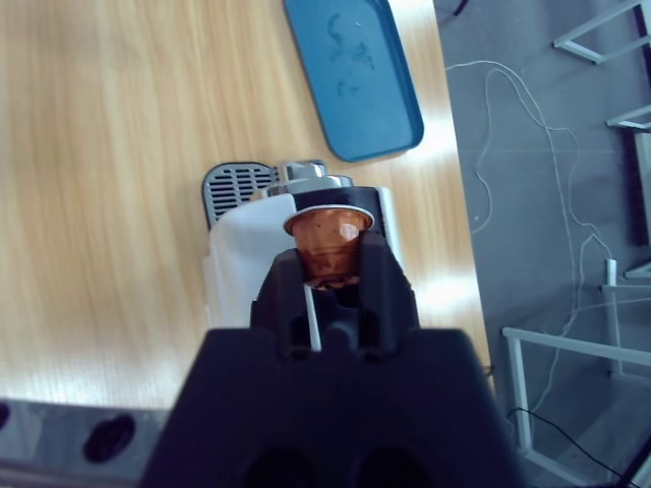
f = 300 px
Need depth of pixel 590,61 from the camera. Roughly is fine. Approximately 8 ft.
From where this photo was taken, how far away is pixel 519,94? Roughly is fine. Approximately 6 ft.
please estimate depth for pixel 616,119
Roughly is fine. Approximately 8 ft.
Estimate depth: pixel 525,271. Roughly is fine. Approximately 6 ft.
